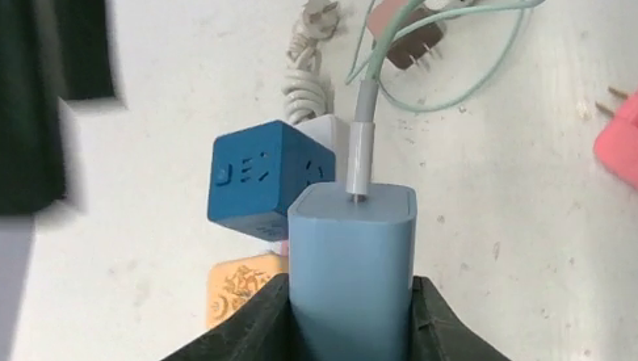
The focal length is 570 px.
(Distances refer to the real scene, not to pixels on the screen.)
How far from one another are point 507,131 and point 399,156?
7.9 centimetres

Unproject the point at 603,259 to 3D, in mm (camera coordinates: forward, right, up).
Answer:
(299, 158, -43)

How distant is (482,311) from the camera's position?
1.085 ft

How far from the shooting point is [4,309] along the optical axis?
66.6 cm

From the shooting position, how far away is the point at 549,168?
334 millimetres

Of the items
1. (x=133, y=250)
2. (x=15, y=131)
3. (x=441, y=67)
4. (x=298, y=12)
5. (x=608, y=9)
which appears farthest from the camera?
(x=133, y=250)

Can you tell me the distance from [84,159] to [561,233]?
526mm

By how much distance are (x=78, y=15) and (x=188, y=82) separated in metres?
0.431

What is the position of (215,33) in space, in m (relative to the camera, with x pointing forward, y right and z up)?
(0.583, -0.100, 0.144)

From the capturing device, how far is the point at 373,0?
0.463 meters

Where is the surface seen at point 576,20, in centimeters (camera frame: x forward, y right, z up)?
(35.4, 16.4, 10.2)

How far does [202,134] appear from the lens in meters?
0.545

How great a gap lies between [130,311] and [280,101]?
0.235 meters

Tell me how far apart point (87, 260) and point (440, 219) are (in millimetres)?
392

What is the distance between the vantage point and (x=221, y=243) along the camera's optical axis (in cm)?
48.5

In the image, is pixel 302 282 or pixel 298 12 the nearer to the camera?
pixel 302 282

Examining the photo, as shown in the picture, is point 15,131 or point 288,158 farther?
point 288,158

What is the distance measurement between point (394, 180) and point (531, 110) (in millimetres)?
103

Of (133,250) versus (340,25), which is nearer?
(340,25)

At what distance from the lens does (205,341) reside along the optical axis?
9.7cm

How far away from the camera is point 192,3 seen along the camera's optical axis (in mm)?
625

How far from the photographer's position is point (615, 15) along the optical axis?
1.114 feet

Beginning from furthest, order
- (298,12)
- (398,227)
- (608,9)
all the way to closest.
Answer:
(298,12)
(608,9)
(398,227)
